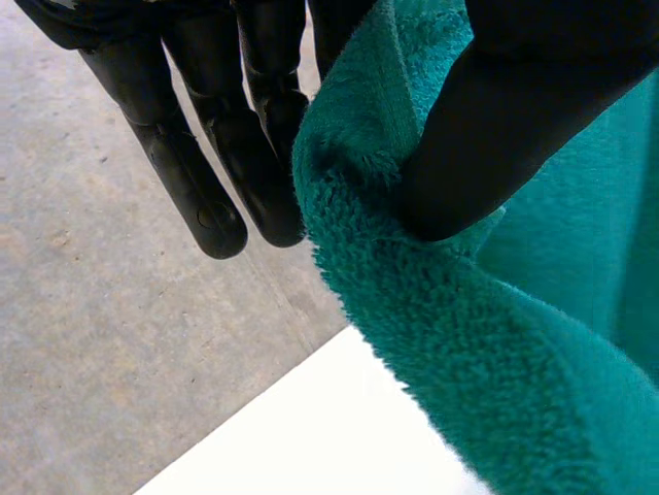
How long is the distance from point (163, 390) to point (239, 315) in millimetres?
175

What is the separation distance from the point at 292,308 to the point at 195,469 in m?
0.31

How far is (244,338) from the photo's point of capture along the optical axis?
0.74 m

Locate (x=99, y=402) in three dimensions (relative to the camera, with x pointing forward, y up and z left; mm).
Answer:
(629, -238, 363)

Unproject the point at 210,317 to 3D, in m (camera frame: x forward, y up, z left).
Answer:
(0.708, -0.116, 0.210)

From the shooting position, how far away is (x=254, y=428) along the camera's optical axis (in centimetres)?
67.5

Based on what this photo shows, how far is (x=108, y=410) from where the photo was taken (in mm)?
636

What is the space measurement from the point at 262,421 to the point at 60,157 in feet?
1.74

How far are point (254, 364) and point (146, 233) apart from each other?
30.2 centimetres

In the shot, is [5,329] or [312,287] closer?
[5,329]

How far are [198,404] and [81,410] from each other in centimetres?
17.6

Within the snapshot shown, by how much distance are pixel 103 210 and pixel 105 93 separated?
18.6 centimetres

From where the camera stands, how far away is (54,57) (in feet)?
1.98

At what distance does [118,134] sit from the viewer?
64.1 cm

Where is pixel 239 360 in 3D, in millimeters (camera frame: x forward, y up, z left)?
(736, -199, 166)

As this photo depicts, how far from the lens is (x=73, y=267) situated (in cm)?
61.3

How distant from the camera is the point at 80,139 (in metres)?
0.62

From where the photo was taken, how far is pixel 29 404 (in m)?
0.59

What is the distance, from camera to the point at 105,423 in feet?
2.08
